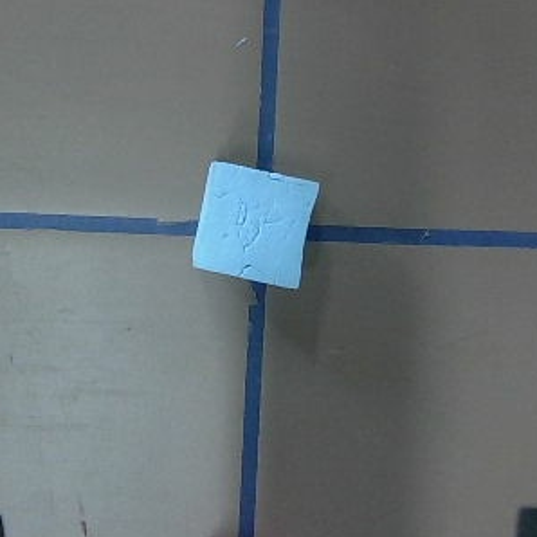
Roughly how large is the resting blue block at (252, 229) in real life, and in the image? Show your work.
Real size ≈ 6.2 cm
Edges: (243, 278), (265, 171)
Size in pixels = √((265 - 243)² + (278 - 171)²) = 109 px
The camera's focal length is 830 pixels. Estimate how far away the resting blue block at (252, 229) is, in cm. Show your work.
Depth = focal length · real size / size in pixels = 830 · 6.2 / 109 = 47.2 cm
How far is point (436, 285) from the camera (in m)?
0.517
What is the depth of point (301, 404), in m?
0.524
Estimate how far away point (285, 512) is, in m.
0.529
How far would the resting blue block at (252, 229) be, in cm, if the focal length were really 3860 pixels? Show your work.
Depth = focal length · real size / size in pixels = 3860 · 6.2 / 109 = 219.6 cm
